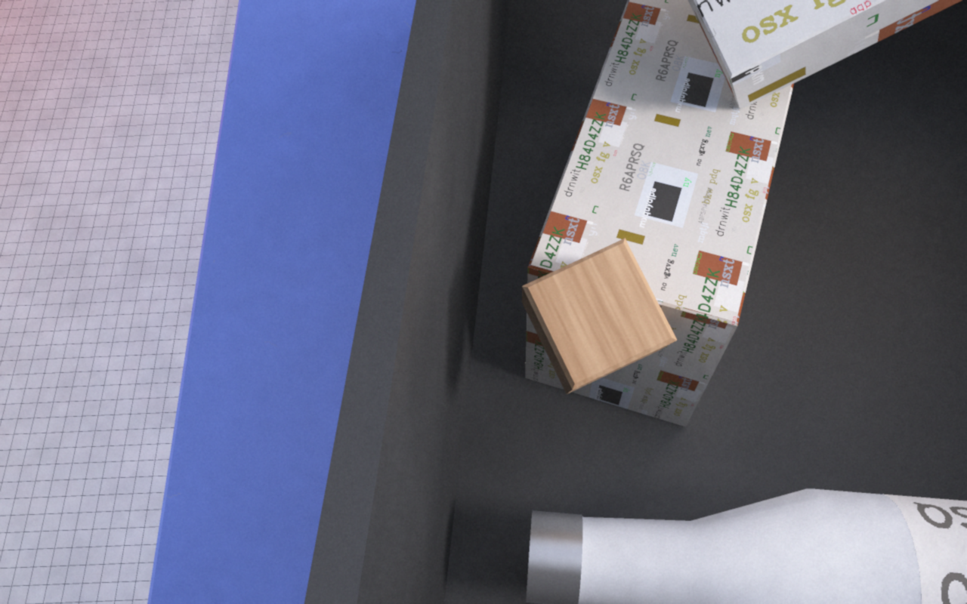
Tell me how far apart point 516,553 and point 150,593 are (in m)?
0.14

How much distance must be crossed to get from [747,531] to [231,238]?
0.26 m

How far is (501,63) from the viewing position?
413 millimetres

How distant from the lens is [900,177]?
39.1 cm

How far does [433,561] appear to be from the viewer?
26.4 cm

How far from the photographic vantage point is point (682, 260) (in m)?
0.27

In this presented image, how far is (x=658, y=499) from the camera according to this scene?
32.4cm

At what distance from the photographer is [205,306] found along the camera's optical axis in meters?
0.38

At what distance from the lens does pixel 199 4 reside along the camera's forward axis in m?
1.34

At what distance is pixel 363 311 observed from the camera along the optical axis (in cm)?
17.8

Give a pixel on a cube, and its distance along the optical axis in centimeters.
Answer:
(596, 315), 23.4 centimeters

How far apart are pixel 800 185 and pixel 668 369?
0.479 ft

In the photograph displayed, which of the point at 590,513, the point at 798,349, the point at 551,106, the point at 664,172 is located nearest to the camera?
the point at 664,172

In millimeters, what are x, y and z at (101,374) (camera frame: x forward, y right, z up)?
(1038, -470, -89)

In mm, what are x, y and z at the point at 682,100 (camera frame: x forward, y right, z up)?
(300, 71, 72)

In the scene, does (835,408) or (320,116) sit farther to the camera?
(320,116)

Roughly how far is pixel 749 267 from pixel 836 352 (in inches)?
4.32

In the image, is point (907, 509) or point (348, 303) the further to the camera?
point (348, 303)
